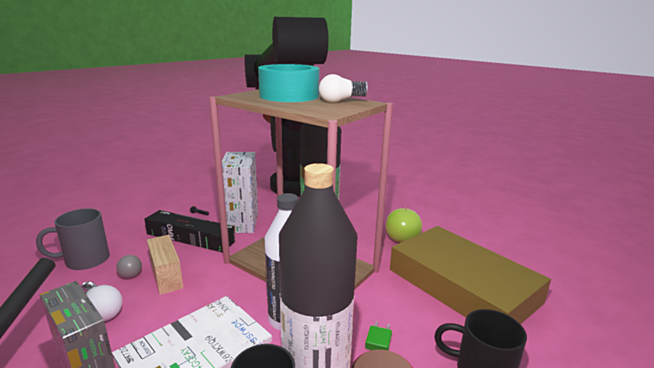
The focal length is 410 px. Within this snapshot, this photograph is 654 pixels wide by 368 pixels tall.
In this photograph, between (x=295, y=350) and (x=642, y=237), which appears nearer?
(x=295, y=350)

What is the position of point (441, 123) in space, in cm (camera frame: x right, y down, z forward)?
(54.2, -28.7, 191.3)

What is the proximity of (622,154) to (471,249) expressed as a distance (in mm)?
1145

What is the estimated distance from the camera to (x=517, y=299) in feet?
2.087

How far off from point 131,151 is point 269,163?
1.675ft

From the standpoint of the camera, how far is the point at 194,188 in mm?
1141

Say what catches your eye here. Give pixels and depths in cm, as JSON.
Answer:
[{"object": "block", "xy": [165, 264], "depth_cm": 69.7}, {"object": "box", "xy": [188, 230], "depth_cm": 85.0}, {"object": "bulb", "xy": [104, 299], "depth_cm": 62.4}, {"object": "ball", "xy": [129, 266], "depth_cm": 73.2}]

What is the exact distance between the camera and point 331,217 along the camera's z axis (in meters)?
0.419

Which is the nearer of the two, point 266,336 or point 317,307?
point 317,307

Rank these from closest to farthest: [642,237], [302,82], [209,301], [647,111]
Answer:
[302,82], [209,301], [642,237], [647,111]

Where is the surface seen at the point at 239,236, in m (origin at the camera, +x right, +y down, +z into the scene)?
(-0.196, 0.116, 0.904)

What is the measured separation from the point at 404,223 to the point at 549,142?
1123 millimetres

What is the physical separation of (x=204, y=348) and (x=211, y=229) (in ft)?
0.999

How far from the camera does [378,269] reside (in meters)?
0.785

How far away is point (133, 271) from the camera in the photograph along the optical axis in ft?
2.414

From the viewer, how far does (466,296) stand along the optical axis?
662 mm

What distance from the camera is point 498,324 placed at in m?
0.579

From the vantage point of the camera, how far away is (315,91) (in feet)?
2.232
